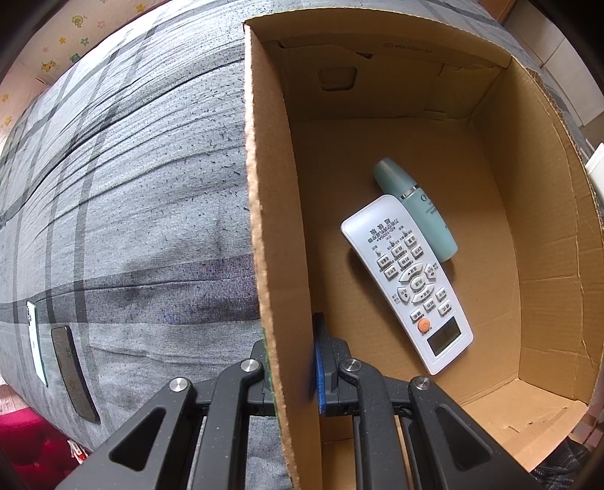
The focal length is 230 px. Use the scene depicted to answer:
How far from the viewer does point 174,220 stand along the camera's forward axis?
0.189 meters

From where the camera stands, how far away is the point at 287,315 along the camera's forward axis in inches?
2.74

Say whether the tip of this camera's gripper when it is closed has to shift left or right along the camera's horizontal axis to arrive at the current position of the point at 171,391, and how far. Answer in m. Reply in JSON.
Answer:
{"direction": "left", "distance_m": 0.041}

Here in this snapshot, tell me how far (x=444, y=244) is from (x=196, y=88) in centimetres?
30.9

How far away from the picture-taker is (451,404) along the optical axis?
0.052 meters

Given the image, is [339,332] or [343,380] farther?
[339,332]

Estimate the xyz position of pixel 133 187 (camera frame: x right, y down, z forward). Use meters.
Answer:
(-0.182, -0.080, 0.201)

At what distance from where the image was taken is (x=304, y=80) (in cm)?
13.5

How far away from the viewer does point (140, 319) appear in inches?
7.17

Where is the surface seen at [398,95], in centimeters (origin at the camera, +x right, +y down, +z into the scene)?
(8.7, -14.1, 15.0)

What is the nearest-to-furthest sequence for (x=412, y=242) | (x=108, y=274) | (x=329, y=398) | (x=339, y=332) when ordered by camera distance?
(x=329, y=398)
(x=412, y=242)
(x=339, y=332)
(x=108, y=274)

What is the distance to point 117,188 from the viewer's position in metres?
0.204

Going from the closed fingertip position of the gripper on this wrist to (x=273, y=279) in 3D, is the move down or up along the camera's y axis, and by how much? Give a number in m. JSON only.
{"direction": "up", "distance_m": 0.029}

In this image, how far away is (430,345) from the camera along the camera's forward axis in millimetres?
138

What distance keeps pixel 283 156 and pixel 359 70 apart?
0.117 metres

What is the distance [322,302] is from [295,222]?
8.5 cm

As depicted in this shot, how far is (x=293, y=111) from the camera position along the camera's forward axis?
6.60 inches

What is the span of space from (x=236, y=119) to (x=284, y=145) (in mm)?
143

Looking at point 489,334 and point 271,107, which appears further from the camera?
point 489,334

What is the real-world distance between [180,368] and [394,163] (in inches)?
9.57

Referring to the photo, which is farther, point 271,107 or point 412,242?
point 412,242

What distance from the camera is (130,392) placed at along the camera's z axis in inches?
6.76

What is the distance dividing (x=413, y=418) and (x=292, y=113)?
0.214m

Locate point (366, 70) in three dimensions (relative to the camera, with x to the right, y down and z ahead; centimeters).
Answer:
(5.2, -14.2, 12.5)

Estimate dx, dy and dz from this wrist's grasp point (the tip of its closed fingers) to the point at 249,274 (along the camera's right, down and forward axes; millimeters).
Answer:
(-36, -24, 45)

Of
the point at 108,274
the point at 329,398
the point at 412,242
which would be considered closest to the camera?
the point at 329,398

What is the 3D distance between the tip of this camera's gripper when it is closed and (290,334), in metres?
0.062
